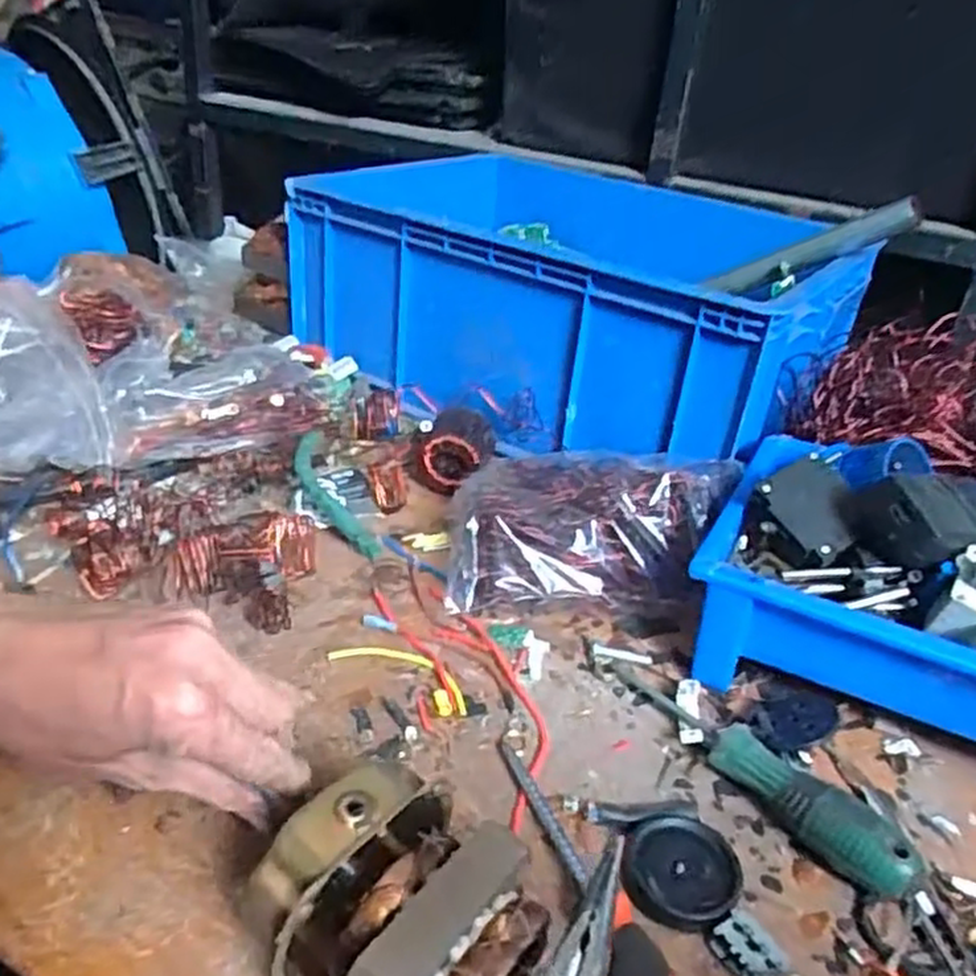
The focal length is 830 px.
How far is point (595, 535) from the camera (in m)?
0.548
